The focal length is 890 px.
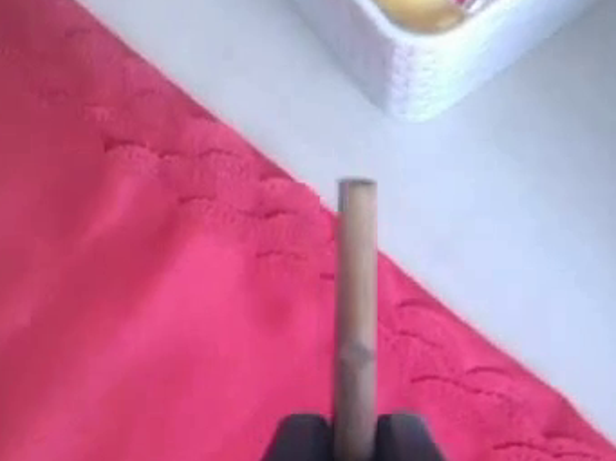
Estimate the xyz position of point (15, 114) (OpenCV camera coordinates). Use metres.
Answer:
(-0.112, -0.044, 0.349)

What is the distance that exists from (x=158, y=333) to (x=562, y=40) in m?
0.195

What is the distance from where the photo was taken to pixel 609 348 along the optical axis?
1.056 ft

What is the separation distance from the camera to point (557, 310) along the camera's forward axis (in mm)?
327

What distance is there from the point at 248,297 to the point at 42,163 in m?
0.095

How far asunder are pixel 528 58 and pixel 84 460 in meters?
0.226

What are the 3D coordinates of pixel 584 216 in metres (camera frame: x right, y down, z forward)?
(0.105, -0.005, 0.335)

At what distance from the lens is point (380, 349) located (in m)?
0.317

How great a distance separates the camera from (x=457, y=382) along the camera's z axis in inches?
12.29

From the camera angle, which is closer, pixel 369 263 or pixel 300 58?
pixel 369 263

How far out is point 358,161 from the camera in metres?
0.346

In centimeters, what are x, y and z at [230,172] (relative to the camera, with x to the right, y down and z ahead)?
(-2.9, -2.2, 33.3)

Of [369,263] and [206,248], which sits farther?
[206,248]

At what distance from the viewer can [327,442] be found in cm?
10.6

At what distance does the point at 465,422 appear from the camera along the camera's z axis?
0.309m

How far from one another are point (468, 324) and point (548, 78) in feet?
0.340

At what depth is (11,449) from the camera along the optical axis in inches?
12.57

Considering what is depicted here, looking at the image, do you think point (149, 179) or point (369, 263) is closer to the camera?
point (369, 263)

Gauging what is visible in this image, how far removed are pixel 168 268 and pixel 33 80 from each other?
0.302 feet

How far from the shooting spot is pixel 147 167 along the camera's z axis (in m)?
0.337

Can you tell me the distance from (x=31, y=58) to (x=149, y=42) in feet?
0.149
